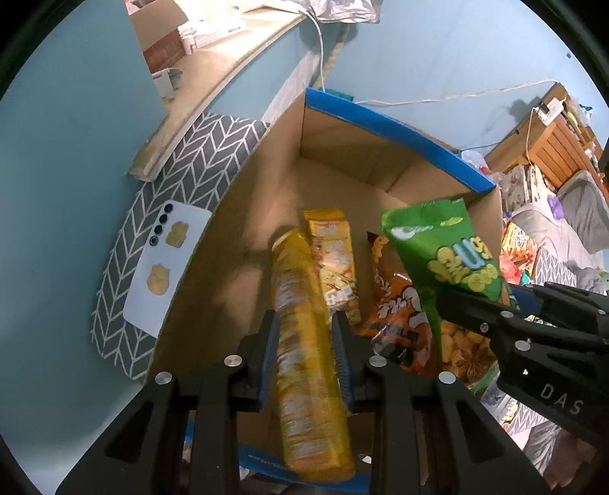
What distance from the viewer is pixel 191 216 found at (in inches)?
9.83

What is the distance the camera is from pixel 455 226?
0.379 ft

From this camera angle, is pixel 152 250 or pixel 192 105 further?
pixel 192 105

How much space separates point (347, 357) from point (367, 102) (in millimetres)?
1427

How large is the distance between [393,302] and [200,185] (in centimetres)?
25.5

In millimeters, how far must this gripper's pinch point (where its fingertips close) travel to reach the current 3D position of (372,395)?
70

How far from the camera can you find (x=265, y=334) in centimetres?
9.7

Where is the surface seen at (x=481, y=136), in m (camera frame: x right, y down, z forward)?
(1.075, -0.724, 0.959)

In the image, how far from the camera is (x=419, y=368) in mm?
152

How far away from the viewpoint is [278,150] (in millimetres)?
201

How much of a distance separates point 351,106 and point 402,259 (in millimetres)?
153

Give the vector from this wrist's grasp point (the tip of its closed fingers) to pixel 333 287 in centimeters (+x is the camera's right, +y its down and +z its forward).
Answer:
(2.9, -0.6, 8.4)

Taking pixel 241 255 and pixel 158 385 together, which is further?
pixel 241 255

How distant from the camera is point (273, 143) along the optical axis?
0.18 m

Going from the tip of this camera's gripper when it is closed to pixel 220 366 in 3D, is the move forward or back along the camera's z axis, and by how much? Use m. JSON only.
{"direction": "back", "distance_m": 0.056}

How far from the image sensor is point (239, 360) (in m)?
0.08

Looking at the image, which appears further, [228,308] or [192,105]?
[192,105]

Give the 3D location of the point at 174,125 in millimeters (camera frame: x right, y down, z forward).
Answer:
(-176, -179, 248)

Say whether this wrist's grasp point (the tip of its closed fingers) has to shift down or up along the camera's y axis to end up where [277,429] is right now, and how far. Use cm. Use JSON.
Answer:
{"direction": "down", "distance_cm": 13.0}

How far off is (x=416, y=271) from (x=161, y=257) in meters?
0.25

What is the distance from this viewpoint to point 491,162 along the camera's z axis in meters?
1.02

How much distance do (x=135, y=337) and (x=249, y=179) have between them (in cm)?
22.6

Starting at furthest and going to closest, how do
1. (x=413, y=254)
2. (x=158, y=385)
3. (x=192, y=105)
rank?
(x=192, y=105) → (x=413, y=254) → (x=158, y=385)

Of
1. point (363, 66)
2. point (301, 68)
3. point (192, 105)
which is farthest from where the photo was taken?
point (363, 66)

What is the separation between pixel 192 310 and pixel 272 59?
689 millimetres

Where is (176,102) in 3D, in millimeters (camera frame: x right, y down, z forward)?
(-194, -235, 260)

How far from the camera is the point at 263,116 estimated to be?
0.65m
